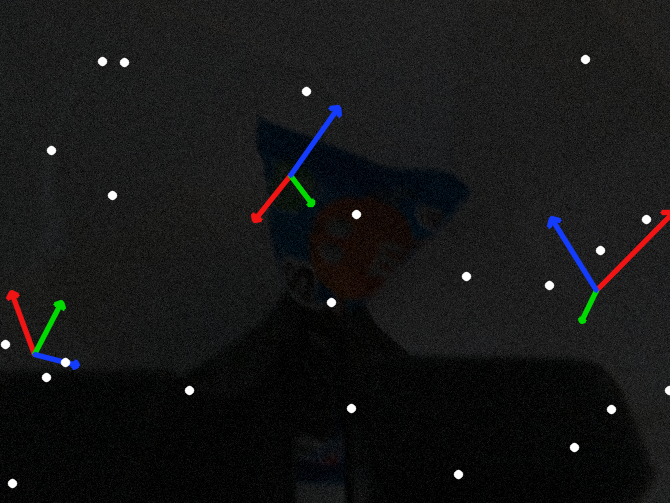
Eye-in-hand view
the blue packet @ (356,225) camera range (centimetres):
11.1
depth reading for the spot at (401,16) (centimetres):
23.8
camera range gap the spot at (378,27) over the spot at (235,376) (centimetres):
17.0
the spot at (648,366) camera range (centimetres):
18.0
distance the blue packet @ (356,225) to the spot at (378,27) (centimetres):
18.2
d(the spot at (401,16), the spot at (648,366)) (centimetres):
22.1
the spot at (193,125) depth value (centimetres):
18.2
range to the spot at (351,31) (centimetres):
24.1
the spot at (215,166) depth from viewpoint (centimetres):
18.1
